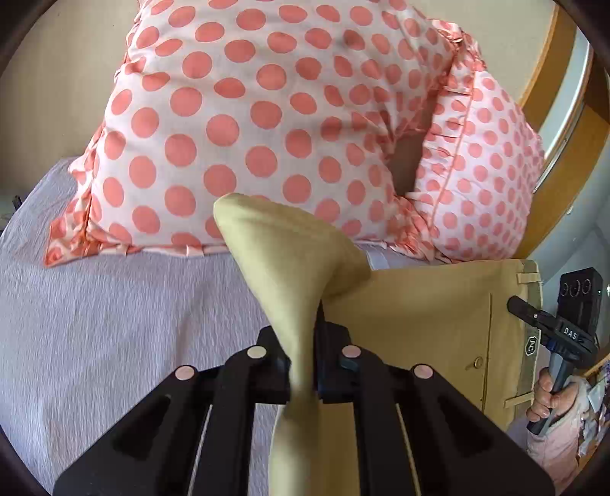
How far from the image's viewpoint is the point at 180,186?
173mm

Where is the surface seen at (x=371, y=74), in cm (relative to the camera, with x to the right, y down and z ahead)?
(7.8, -20.4, 20.8)

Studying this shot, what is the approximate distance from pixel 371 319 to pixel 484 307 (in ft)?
0.427

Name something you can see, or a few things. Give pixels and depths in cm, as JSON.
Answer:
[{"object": "polka-dot pillows", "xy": [244, 126], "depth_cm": 17.7}, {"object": "lavender bedsheet", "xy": [114, 324], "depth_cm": 13.7}, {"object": "yellow khaki pants", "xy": [419, 313], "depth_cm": 14.6}]

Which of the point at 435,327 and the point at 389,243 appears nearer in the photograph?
the point at 435,327

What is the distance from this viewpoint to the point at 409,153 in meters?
0.382

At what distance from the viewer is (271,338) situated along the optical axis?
0.091 m

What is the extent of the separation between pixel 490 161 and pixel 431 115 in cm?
12.9

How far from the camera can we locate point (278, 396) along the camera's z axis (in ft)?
0.225

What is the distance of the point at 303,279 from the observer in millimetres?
96

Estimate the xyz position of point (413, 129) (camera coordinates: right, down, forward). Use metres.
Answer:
(0.185, -0.204, 0.329)

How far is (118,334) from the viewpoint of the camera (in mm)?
134

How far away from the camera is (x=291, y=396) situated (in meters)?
0.073

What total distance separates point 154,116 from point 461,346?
0.320m

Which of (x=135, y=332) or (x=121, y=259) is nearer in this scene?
(x=135, y=332)

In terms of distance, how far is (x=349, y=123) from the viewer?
22.7 cm

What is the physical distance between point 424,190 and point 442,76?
0.211 m

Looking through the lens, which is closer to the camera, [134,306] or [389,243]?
[134,306]
